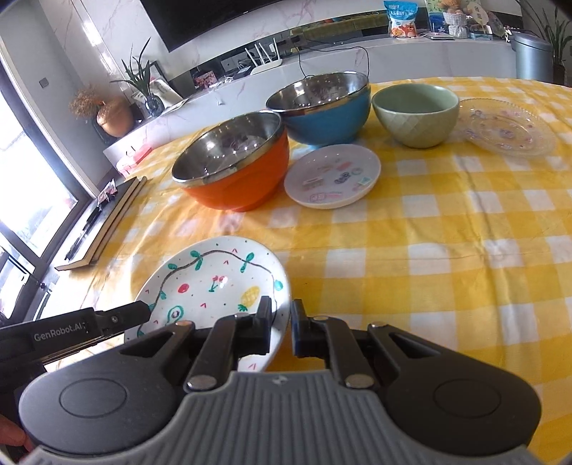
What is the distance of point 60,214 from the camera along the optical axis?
1.957 meters

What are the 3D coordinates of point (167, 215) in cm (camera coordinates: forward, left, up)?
(33.2, 15.1, 3.5)

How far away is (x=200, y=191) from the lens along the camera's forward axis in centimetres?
22.5

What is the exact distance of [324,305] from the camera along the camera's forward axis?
6.90 inches

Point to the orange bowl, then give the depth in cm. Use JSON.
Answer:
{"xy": [235, 167], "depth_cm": 20.9}

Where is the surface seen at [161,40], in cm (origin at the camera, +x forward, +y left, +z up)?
(128.8, 80.8, 135.2)

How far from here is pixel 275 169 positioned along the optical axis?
23.6 centimetres

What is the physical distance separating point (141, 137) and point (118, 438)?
212.1 centimetres

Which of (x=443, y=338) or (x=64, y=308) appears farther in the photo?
(x=64, y=308)

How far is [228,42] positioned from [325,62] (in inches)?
26.24

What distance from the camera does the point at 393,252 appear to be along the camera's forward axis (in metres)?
0.181

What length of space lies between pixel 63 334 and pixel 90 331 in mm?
17

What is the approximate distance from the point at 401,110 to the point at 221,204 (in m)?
0.223

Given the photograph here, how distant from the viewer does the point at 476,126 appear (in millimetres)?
232

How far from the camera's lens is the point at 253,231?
250mm

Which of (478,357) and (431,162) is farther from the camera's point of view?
(431,162)

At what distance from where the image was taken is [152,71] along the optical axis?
4.865 feet

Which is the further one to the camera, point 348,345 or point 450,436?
point 348,345
